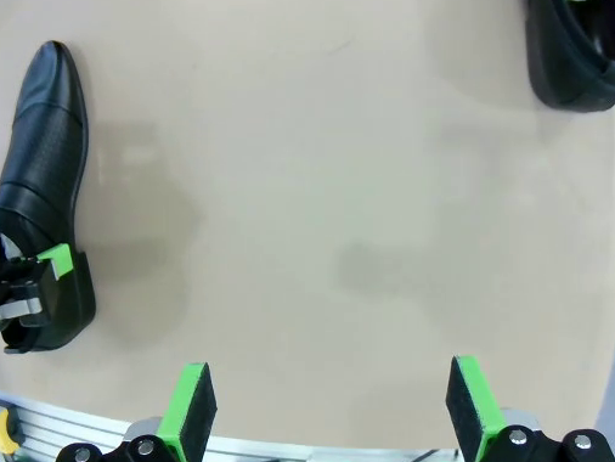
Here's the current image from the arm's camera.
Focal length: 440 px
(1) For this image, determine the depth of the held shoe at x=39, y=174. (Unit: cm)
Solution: Somewhere near 30.8 cm.
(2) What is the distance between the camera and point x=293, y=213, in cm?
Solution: 34.5 cm from the camera.
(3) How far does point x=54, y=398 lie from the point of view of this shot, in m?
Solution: Close to 0.413 m.
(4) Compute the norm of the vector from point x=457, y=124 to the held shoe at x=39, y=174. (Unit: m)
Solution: Looks like 0.332 m.
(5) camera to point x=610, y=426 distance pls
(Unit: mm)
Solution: Point x=610, y=426 sits about 1186 mm away.
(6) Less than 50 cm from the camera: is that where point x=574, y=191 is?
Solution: Yes.
